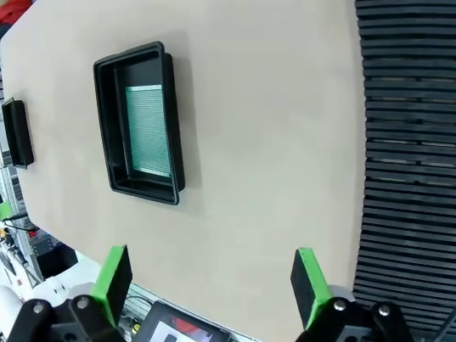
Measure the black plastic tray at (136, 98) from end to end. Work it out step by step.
Physical span ≈ 19.0 cm
Opposite edges: (131, 49), (147, 199)
Span in pixels = √((147 - 131)² + (199 - 49)²) = 151 px
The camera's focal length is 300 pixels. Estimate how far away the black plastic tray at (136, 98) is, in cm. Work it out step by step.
Distance from the camera = focal length · physical span / span in pixels = 300 · 19.0 / 151 = 37.7 cm
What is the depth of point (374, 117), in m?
0.21
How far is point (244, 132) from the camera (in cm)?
30.9
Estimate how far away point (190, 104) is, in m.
0.34
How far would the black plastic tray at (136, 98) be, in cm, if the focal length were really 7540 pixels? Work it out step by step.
Distance from the camera = focal length · physical span / span in pixels = 7540 · 19.0 / 151 = 948.7 cm
